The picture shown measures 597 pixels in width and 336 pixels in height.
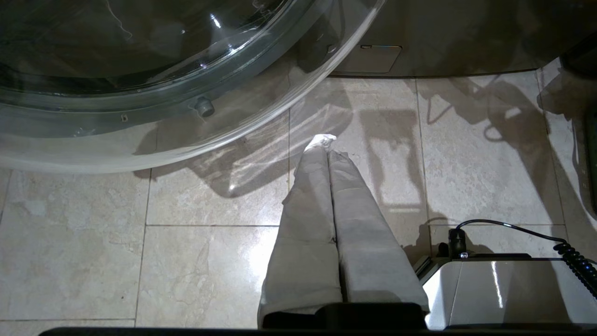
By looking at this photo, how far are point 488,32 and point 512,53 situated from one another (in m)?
0.15

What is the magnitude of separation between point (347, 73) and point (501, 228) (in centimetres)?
53.4

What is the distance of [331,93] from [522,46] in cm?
44.8

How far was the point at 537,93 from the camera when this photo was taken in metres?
0.82

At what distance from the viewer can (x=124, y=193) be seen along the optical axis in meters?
0.74

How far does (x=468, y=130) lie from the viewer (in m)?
0.78

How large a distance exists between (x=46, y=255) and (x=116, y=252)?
162 millimetres

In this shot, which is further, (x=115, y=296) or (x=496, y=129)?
(x=496, y=129)

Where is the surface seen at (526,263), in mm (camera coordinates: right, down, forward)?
(353, 143, 464)

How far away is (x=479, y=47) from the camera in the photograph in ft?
2.22

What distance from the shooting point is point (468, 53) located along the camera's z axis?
27.60 inches

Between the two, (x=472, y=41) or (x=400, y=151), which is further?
(x=400, y=151)

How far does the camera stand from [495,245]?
71.5 centimetres

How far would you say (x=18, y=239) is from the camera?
71.3 centimetres

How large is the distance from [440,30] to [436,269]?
0.46 metres

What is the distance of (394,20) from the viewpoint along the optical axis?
574 millimetres

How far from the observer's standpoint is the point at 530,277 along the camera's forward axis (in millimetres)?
459

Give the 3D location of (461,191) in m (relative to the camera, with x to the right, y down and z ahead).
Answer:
(0.404, 0.049, 0.746)

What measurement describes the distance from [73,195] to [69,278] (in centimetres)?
19.4

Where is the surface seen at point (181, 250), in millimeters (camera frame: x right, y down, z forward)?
(-269, 184, 709)
